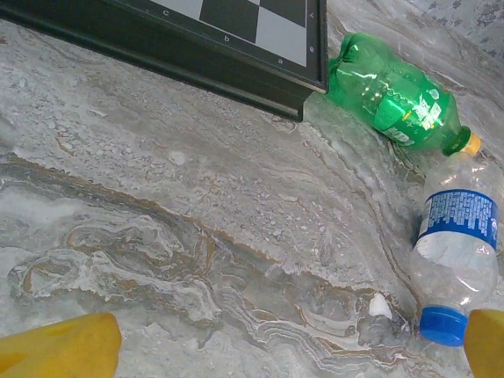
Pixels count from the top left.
1. Relative to the gripper, is the black-framed checkerboard at (228,25) on the left?
Yes.
2. If the hand keeps moving straight where it points, how far until the fingertips are level with the black-framed checkerboard at (228,25), in metres? Roughly is fine.
About 0.19 m.
3. Seen from my wrist camera, is the black-framed checkerboard at (228,25) above or below my line, and how far, in metres? Roughly is fine.
Up: 0.08 m.
